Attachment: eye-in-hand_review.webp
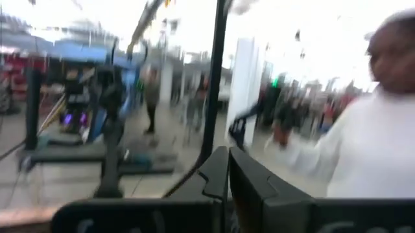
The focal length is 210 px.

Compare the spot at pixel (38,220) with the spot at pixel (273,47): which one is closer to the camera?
spot at pixel (38,220)
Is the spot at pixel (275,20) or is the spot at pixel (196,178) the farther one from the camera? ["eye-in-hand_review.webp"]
spot at pixel (275,20)
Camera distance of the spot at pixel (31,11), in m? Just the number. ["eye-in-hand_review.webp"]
3.01
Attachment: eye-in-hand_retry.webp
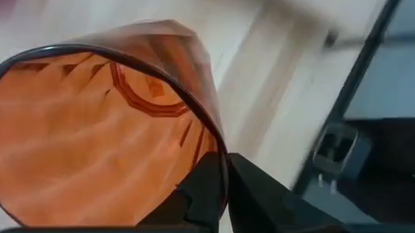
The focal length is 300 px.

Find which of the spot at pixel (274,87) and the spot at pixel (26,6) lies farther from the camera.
spot at pixel (274,87)
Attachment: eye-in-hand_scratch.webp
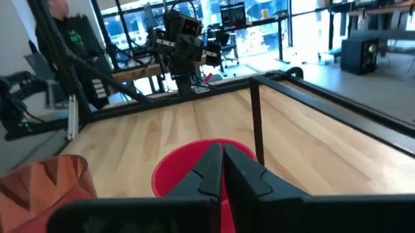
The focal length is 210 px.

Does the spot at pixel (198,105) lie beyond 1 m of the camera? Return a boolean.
false
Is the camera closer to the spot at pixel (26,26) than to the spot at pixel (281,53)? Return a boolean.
true
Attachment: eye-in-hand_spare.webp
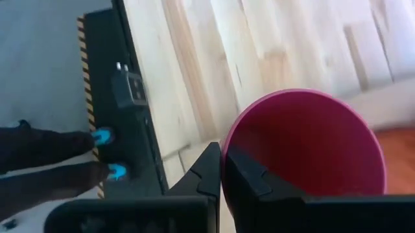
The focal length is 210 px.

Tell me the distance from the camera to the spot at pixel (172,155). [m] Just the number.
0.34
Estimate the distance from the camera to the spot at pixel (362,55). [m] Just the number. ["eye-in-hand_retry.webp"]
0.37
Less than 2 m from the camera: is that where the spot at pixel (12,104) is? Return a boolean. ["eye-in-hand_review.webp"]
false
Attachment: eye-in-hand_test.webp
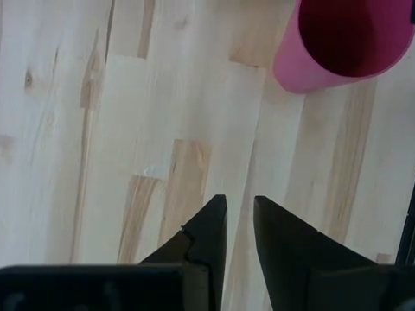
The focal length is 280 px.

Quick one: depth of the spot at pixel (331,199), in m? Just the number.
0.31
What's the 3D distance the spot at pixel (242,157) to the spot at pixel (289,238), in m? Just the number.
0.24
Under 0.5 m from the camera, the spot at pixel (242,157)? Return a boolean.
true
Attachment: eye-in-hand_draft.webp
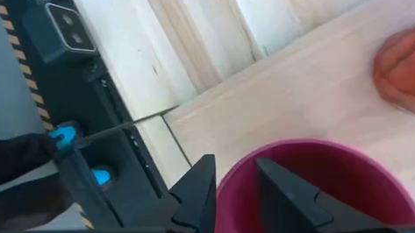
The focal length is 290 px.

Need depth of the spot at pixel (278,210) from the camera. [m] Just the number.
0.08
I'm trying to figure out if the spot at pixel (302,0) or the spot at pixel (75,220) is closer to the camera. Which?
spot at pixel (302,0)
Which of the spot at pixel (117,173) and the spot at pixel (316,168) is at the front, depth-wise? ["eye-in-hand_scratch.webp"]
spot at pixel (316,168)
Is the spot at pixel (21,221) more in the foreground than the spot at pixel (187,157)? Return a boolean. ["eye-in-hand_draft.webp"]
false
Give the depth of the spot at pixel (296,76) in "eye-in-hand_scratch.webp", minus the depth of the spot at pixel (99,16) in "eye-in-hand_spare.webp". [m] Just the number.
-0.46
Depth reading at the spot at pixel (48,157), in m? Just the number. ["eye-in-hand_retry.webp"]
0.12
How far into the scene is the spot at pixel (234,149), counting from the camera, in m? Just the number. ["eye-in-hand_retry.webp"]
0.33
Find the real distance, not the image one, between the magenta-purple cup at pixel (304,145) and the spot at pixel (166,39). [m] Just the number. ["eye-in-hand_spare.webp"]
0.28
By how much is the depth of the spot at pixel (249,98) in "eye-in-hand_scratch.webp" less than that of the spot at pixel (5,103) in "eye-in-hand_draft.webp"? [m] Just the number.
0.52
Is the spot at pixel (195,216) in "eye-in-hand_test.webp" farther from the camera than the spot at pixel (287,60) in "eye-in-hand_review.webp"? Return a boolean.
false
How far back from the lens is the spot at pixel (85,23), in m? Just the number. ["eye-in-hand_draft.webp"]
0.28
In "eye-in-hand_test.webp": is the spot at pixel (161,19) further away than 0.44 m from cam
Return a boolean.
false
